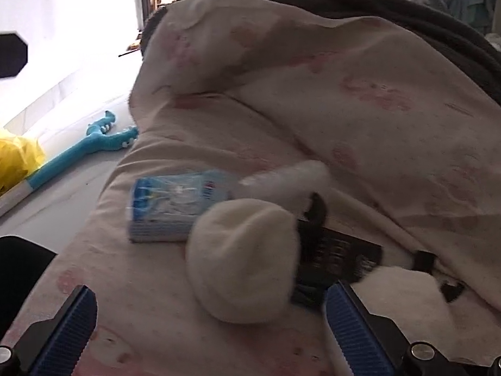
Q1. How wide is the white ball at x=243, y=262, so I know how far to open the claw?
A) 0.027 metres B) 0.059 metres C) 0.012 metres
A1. B

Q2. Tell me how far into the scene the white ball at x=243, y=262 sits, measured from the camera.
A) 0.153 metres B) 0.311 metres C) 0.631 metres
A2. A

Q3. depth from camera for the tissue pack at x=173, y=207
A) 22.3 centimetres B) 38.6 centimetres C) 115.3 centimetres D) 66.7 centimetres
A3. A

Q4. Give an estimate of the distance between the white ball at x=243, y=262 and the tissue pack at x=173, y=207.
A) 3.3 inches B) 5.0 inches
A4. A

